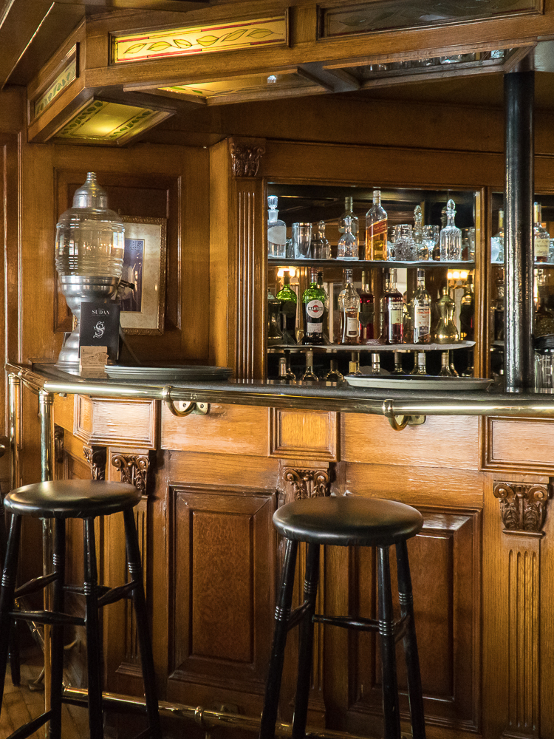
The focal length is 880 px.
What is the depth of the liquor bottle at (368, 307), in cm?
453.9
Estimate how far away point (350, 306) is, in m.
4.48
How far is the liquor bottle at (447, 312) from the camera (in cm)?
457.4
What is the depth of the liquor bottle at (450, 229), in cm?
448.8
